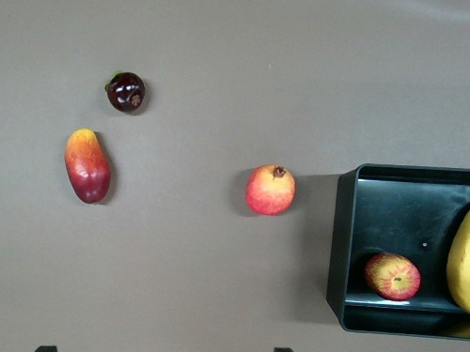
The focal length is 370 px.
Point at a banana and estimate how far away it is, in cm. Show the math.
Pixel: (468, 248)
Edges: (466, 215), (466, 310)
Size in the image = 310 − 215 = 95 px
Real size ≈ 14.9 cm
Distance from the camera = focal length × real size ÷ size in the image = 370 × 14.9 ÷ 95 = 58.0 cm
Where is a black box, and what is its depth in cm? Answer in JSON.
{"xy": [405, 210], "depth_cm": 59.9}
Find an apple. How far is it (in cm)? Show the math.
Pixel: (393, 276)
Edges: (387, 298), (396, 254)
Size in the image = √((396 − 387)² + (298 − 254)²) = 45 px
Real size ≈ 6.9 cm
Distance from the camera = focal length × real size ÷ size in the image = 370 × 6.9 ÷ 45 = 56.7 cm
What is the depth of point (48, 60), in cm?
61.5
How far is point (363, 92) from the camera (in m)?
0.584
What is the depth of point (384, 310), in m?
0.610
